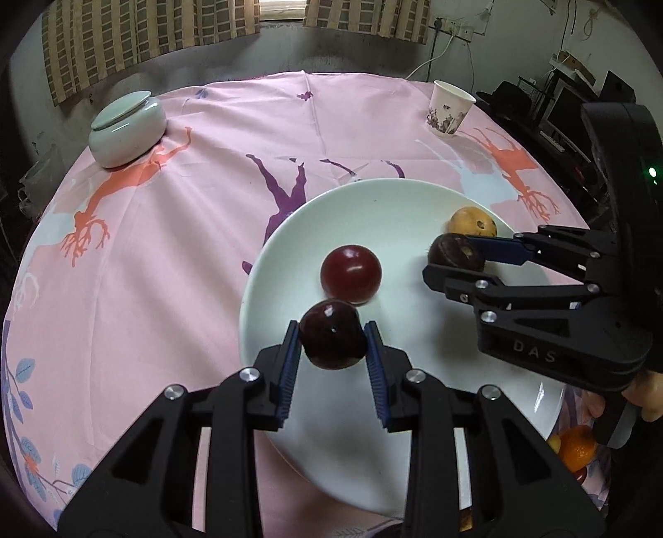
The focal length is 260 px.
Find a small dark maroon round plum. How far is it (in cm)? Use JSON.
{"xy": [332, 337], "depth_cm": 10.6}
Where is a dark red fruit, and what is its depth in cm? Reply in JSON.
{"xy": [450, 249], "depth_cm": 15.6}
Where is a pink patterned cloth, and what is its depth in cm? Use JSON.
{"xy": [139, 256], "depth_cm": 18.3}
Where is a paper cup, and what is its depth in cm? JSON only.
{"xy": [450, 105], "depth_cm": 29.7}
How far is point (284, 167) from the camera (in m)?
0.255
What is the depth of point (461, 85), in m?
0.893
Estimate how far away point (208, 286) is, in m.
0.175
